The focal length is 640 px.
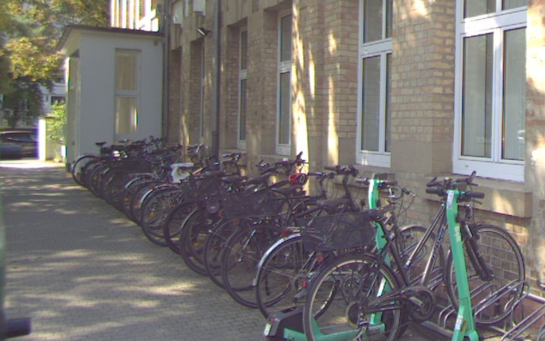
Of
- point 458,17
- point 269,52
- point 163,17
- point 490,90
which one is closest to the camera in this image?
point 490,90

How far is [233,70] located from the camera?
12579mm

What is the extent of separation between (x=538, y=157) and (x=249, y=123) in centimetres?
685

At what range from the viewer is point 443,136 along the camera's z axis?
6106 mm

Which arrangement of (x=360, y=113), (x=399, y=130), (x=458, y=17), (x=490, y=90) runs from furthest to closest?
(x=360, y=113) → (x=399, y=130) → (x=458, y=17) → (x=490, y=90)

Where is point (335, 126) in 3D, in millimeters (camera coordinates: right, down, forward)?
(783, -528, 7973)

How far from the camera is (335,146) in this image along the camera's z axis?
8.03m

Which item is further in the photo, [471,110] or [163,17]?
[163,17]

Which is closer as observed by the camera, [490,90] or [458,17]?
[490,90]

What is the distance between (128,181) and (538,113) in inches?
283

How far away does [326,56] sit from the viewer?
8.08 m

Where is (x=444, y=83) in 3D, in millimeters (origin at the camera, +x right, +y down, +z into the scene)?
(1671, -816, 6024)

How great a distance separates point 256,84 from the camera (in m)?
10.6

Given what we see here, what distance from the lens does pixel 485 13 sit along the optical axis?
5.49m

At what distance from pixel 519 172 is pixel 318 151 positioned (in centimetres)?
385

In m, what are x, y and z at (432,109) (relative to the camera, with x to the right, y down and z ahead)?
(1.54, -0.57, 6.01)

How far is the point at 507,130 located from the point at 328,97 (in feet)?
8.92

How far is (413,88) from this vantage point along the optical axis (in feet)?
20.1

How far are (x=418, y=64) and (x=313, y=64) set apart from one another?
238cm

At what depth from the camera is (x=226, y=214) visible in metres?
5.65

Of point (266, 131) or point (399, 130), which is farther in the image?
point (266, 131)

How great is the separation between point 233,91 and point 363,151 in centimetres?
534

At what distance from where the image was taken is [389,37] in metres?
6.52
